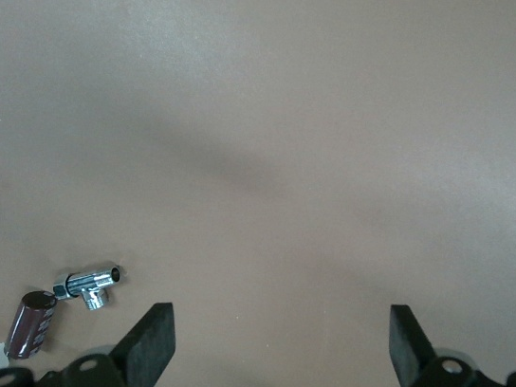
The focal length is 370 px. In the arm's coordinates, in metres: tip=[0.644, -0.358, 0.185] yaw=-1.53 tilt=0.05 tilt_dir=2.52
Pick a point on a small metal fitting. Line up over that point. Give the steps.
Small metal fitting: at (91, 284)
Spot straight below the gripper: (300, 225)
Offset right in the picture ≈ -0.202 m
Offset up in the picture ≈ -0.054 m
Picture right, in the arm's axes = (cos(yaw), sin(yaw)) = (cos(-1.53), sin(-1.53)) = (0.041, -0.999)
Picture up, in the arm's axes = (-sin(yaw), cos(yaw)) = (0.999, 0.041)
Move = offset right × picture right + offset up × picture up = -0.202 × (0.041, -0.999) + (-0.054) × (0.999, 0.041) = (-0.062, 0.200) m
New position = tip + move = (0.644, -0.358) + (-0.062, 0.200) = (0.582, -0.158) m
Length of the move = √((-0.062)² + 0.200²) = 0.209 m
Lined up before moving (within 0.02 m)? 0.209 ≥ 0.02, so no
